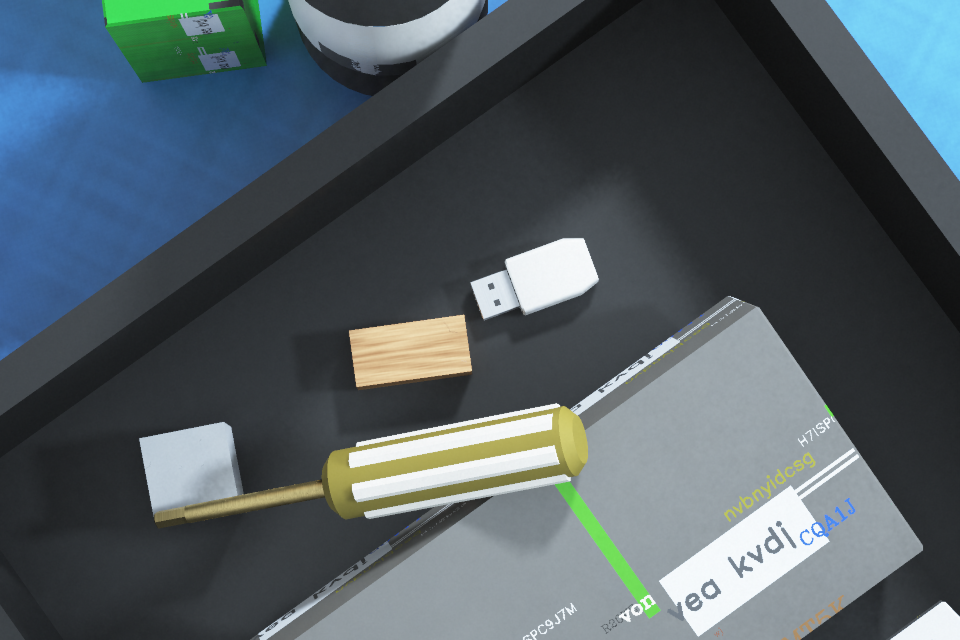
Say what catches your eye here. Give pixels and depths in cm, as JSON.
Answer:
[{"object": "cube", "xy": [191, 466], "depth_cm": 89.0}, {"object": "USB stick", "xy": [537, 279], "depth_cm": 91.0}]

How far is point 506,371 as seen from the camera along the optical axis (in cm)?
91.7

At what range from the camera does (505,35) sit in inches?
33.63

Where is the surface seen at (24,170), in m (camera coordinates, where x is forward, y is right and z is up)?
(0.927, -0.140, 0.046)

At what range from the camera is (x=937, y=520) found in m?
0.91

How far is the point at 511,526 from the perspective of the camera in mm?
858

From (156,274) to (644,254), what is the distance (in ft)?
0.52

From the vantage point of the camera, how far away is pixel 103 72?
3.050ft

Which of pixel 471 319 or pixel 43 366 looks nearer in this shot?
pixel 43 366

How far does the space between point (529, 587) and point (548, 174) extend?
0.447 ft

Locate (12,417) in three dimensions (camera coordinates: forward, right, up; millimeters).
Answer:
(861, -133, -28)

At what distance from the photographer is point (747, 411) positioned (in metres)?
0.86

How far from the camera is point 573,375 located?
0.92 meters

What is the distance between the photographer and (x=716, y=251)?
0.92 m

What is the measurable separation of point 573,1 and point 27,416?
0.20m

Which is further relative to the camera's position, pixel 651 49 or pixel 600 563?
pixel 651 49

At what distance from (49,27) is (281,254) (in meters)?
0.10
